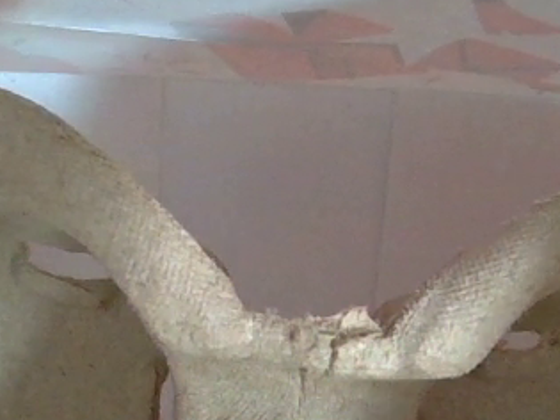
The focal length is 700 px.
Query: Work out how far point (203, 93) is from point (107, 180). (Unit: cm) Roughly is fine. Write numbers in words.
Result: fifteen centimetres
Query: What's the straight distance from point (36, 323) over to the pulp carrier at (296, 415) (cm)? Roughly is fine. Write numbers in words.
Result: six centimetres
Query: From where this photo was taken, how far away is point (137, 152) (cm)? Roughly is fine. Write numbers in words.
Result: twenty-one centimetres
Query: Which has the lower depth value, point (36, 323) or the pulp carrier at (296, 415)?
Result: the pulp carrier at (296, 415)
Query: Which is the more distant of point (79, 114) and point (228, 419)?
Result: point (79, 114)
Query: Who's closer to the camera, point (203, 93) or point (107, 180)?
Result: point (107, 180)
Query: For this image, determine the depth of point (64, 88). (Unit: cm) Roughly is fine. Write numbers in words.
Result: twenty-one centimetres
Query: Please compute the straight-line distance between point (137, 152) and point (64, 88). (Unit: cm) Roughly is fine. Write numbers in words.
Result: three centimetres
